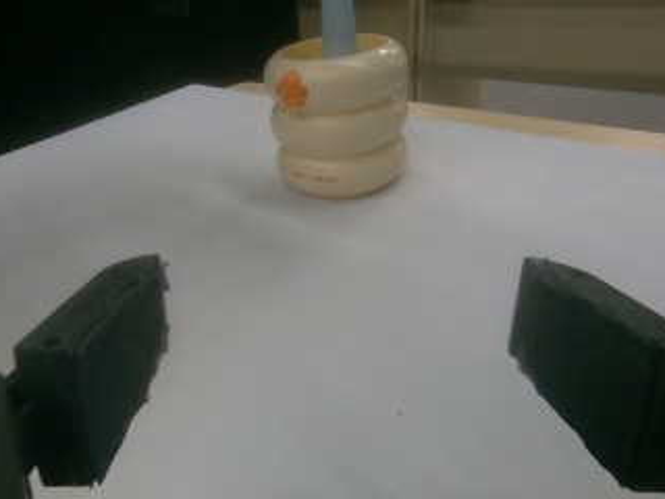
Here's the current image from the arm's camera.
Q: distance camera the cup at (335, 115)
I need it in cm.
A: 30.4 cm.
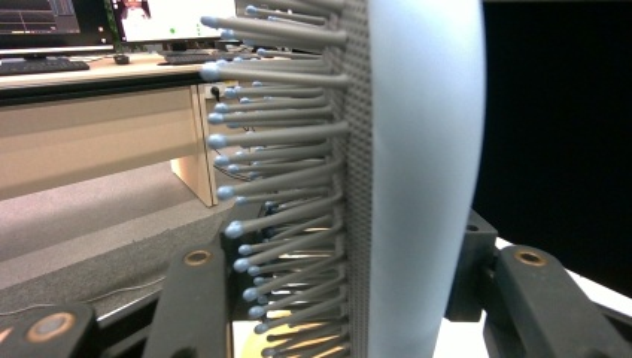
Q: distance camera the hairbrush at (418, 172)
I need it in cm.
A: 4.9 cm.
